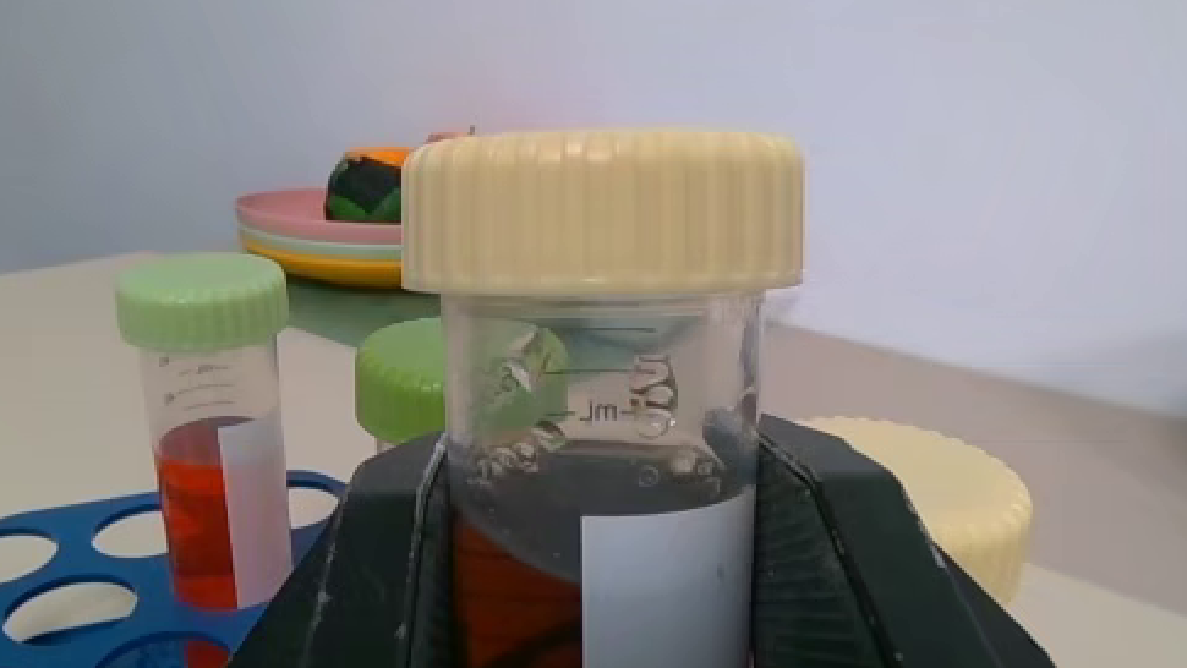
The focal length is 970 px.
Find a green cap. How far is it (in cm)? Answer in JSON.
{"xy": [184, 302], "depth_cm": 18.6}
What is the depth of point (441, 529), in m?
0.08
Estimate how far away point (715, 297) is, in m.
0.07
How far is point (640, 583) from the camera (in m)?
0.07
